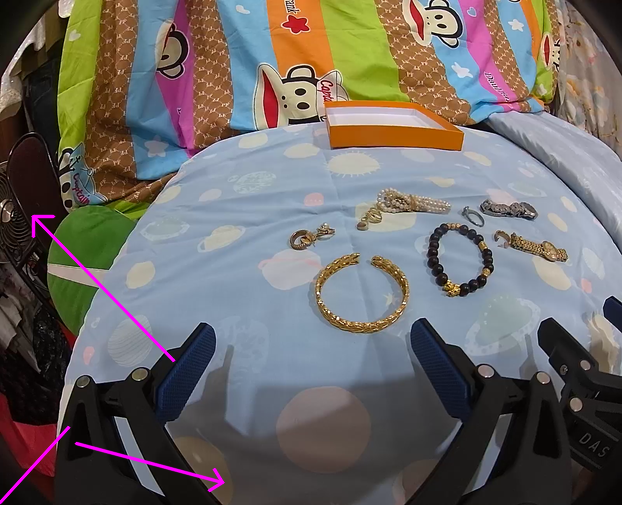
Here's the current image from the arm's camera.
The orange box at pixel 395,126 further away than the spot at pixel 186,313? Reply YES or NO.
YES
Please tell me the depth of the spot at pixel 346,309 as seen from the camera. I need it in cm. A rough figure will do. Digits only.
14
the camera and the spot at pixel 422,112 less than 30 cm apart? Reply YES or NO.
NO
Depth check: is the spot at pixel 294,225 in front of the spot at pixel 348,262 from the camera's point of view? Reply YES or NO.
NO
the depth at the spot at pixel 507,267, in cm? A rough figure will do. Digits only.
14
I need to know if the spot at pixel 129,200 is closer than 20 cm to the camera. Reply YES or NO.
NO
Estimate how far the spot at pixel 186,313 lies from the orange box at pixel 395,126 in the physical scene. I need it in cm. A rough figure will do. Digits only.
32
